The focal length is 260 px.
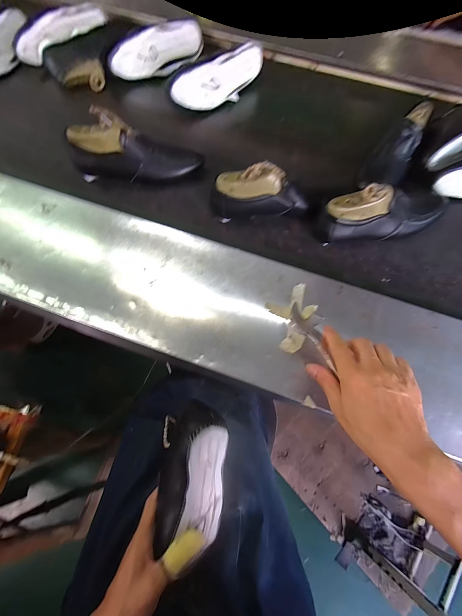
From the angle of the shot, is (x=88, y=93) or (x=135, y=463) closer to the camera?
(x=135, y=463)

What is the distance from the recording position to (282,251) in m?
0.531

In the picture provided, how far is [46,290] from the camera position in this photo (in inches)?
17.88

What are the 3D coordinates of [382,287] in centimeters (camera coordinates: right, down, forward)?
(29.6, -4.0, 51.2)

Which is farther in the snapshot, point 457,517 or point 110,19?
point 110,19

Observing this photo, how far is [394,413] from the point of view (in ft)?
0.888

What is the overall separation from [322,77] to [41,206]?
2.683ft

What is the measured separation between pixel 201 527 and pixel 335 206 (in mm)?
564

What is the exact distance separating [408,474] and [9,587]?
66.86 inches

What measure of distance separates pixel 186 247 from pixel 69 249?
0.721ft

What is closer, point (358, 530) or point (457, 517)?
point (457, 517)

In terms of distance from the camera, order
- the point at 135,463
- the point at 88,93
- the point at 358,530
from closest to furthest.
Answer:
the point at 135,463
the point at 88,93
the point at 358,530

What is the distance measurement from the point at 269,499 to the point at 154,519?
0.176 m

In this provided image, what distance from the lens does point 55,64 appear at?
668mm

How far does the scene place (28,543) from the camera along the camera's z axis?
0.705 meters

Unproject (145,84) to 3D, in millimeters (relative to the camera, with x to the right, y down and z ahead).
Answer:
(-250, -648, 762)

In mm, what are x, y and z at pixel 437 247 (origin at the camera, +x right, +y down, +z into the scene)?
(422, -123, 536)

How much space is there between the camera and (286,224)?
572mm

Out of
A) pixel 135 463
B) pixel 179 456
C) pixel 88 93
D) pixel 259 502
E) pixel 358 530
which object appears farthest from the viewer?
pixel 358 530

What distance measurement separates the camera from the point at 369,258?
539mm

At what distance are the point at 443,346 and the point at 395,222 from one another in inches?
9.70

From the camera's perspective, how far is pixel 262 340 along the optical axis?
1.411 feet

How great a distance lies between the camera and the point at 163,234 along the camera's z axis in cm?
50.7
